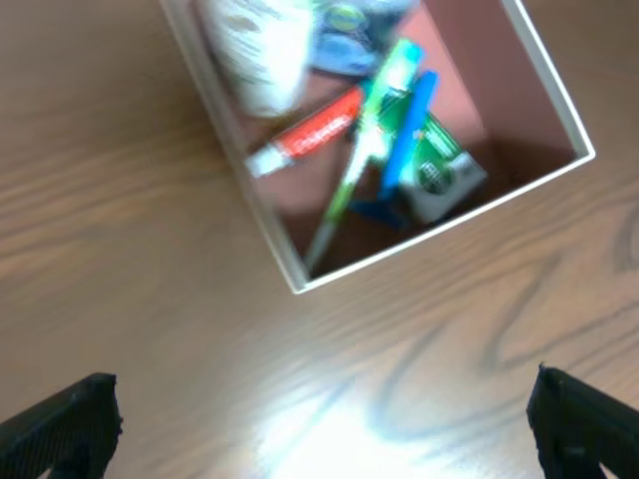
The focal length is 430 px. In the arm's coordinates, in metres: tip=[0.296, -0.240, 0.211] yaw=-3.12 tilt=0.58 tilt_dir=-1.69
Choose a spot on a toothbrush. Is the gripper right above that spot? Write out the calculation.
Toothbrush: at (406, 53)
Going straight down, the gripper lands at: (284, 322)
Gap right in the picture ≈ 0.077 m
Gap up in the picture ≈ 0.183 m
Picture right, in the arm's axes = (cos(yaw), sin(yaw)) = (cos(-3.12), sin(-3.12)) = (-1.000, -0.022)
Picture up, in the arm's axes = (-sin(yaw), cos(yaw)) = (0.022, -1.000)
Move = gap right × picture right + gap up × picture up = 0.077 × (-1.000, -0.022) + 0.183 × (0.022, -1.000) = (-0.073, -0.185) m
Target = tip + move = (0.296, -0.240) + (-0.073, -0.185) = (0.223, -0.425) m
Length of the move = √((-0.073)² + (-0.185)²) = 0.199 m
Lined up (within 0.02 m)? 0.199 ≥ 0.02, so no
